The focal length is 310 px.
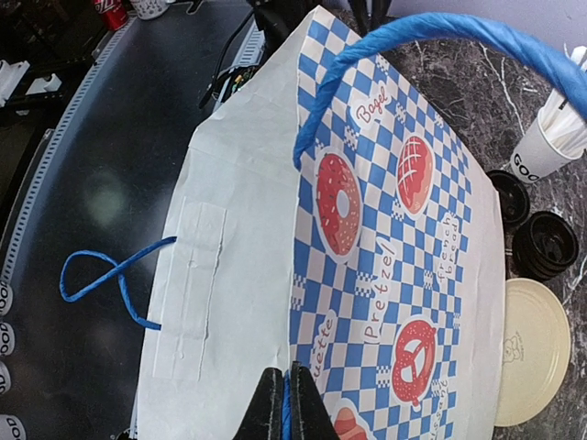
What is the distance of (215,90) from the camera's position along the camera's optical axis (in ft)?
1.643

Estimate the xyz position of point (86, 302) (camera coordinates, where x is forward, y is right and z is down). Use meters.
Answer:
(0.400, -0.300, 0.123)

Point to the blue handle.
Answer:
(440, 27)

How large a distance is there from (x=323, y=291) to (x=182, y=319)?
0.520 feet

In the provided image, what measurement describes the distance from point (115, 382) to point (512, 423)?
0.546m

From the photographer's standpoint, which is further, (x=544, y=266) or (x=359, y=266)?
(x=544, y=266)

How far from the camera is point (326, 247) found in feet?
0.425

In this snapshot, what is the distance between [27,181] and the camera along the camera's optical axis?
492mm

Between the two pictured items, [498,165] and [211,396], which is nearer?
[211,396]

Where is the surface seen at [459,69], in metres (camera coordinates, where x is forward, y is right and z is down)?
(0.481, 0.329, -0.285)

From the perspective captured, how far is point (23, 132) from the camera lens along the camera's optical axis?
0.549 m

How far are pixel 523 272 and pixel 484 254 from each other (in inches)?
6.94

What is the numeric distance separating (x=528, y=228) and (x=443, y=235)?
243mm

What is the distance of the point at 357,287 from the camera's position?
14.6 centimetres

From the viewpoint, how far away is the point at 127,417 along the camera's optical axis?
34.1cm

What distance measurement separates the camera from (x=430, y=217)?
0.640 ft

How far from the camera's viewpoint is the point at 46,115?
0.548m

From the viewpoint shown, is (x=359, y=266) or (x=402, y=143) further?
(x=402, y=143)
